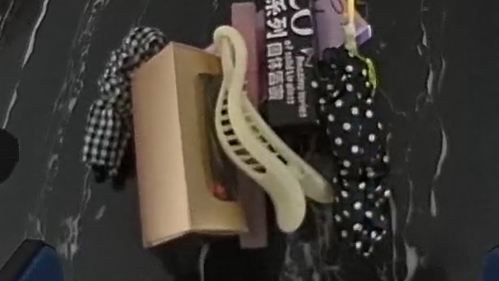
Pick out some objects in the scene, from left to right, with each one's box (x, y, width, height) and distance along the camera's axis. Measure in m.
1. black checkered scrunchie: [82, 27, 87, 158], 0.292 m
2. brown cardboard box: [131, 44, 116, 203], 0.233 m
3. black polka dot scrunchie: [316, 49, 75, 206], 0.235 m

